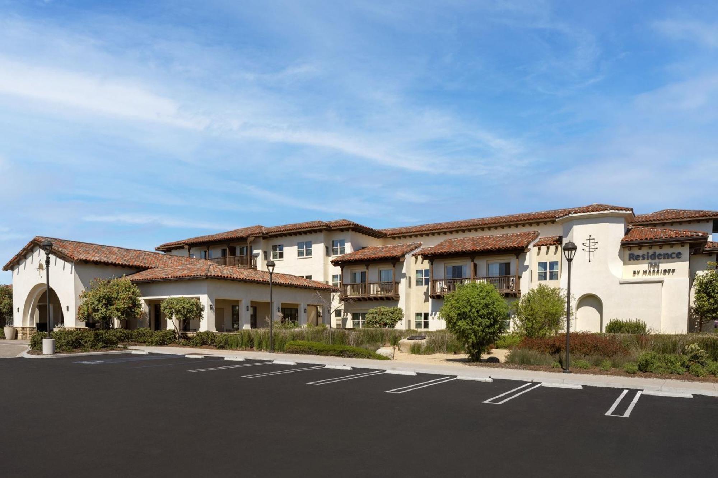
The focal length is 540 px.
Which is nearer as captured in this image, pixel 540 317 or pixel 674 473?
pixel 674 473

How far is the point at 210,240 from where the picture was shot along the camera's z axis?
5022 centimetres

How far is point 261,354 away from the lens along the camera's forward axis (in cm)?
2644

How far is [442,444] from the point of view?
8.87 metres

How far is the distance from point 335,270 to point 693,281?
87.0ft

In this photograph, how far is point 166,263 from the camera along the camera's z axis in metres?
42.3

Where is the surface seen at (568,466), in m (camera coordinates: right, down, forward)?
(2.99, 3.24, 7.73)

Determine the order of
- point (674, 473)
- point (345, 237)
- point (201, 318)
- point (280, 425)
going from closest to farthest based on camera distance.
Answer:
point (674, 473) < point (280, 425) < point (201, 318) < point (345, 237)

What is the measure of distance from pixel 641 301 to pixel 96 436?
3224cm

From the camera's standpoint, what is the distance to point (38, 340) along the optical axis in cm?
2784

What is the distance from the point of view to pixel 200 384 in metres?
15.8

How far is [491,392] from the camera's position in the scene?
1479 cm

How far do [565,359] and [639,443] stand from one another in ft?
35.7

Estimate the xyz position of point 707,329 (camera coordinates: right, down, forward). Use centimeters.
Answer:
(2080, 539, 3247)

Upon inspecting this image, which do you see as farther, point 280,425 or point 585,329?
point 585,329

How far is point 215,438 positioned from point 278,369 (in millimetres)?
10900

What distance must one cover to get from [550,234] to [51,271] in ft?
115

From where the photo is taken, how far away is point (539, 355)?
22.3 meters

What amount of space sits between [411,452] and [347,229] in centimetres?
3802

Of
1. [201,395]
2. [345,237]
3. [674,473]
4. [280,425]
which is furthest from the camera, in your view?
[345,237]

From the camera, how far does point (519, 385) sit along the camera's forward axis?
1612 centimetres

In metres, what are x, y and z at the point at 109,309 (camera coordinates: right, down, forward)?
(-15.36, 4.36, 33.47)

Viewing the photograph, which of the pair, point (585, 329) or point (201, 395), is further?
point (585, 329)
